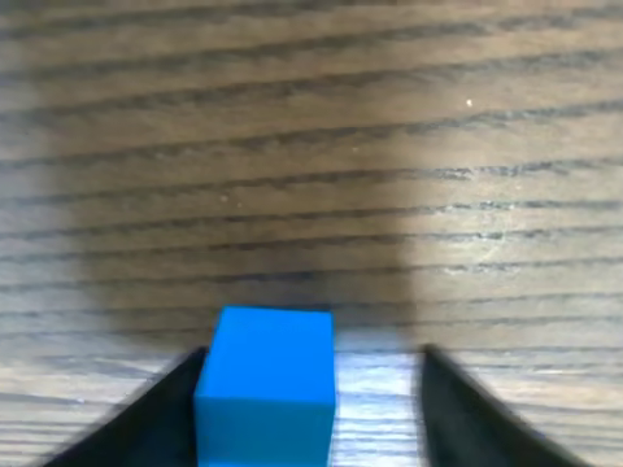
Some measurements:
- How far is the surface at 449,123 away from the small blue plastic cube at 268,383? A rough figure will do. Don't use digits.
- Sixty millimetres.
- How far is the surface at 62,317 away from the surface at 92,91? A rough figure will do. Don't use digits.
- Fifty-six millimetres.
- How far is the surface at 370,262 away from the surface at 541,97? A rough figure will do. Don't use digits.
- Forty-eight millimetres.
- How far is the surface at 30,258 away from the surface at 303,257? A rough figure will do. Don't use digits.
- Sixty-three millimetres.
- Work out how far the small blue plastic cube at 268,383 is from the camera's viewpoint. A rough figure will do. Don't use digits.
- Seventy-seven millimetres.
- In this picture, how far from the camera is the surface at 303,257? A rough figure will do. Don't use digits.
- Ninety-six millimetres.
